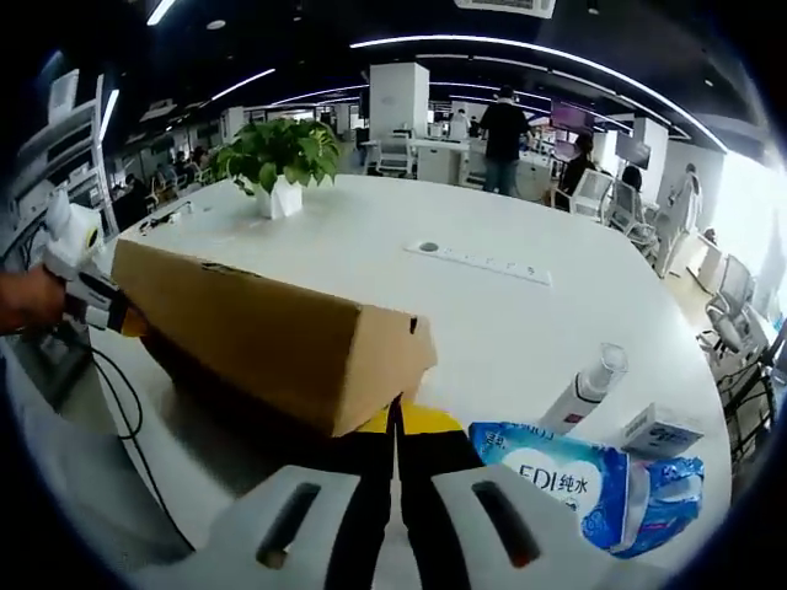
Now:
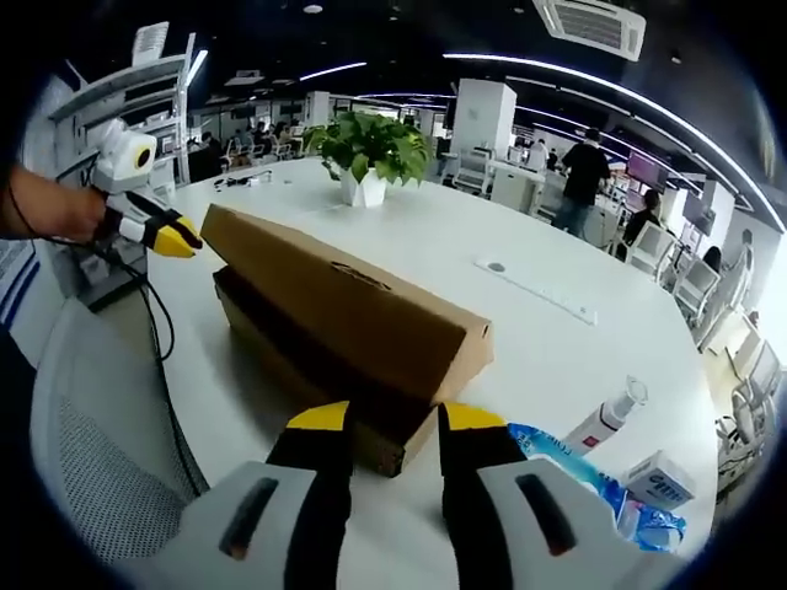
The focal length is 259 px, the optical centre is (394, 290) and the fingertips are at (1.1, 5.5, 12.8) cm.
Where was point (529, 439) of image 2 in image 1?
[501, 435]
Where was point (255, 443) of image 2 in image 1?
[223, 495]
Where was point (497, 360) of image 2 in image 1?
[443, 357]
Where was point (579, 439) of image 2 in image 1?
[559, 419]
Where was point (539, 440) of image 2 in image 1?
[513, 433]
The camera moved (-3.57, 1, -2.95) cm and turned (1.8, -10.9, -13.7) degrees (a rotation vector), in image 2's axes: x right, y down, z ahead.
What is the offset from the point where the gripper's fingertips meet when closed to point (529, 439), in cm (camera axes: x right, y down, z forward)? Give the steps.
Match in image 1: (501, 435)
Lens distortion: too large to triangulate
Depth ≈ 18.4 cm
Right of the camera ≈ 12.3 cm
Down from the camera ≈ 13.6 cm
Offset = (right, down, depth) - fingertips = (12.3, 13.6, 18.4) - (1.1, 5.5, 12.8) = (11.2, 8.1, 5.6) cm
If I closed now, would that point be between the fingertips? no
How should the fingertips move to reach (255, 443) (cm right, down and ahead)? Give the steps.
Match in image 1: (223, 495)
Lens distortion: too large to triangulate
Depth ≈ 19.2 cm
Right of the camera ≈ -13.5 cm
Down from the camera ≈ 14.8 cm
Offset = (right, down, depth) - fingertips = (-13.5, 14.8, 19.2) - (1.1, 5.5, 12.8) = (-14.6, 9.3, 6.4) cm
If I closed now, would that point be between the fingertips? no
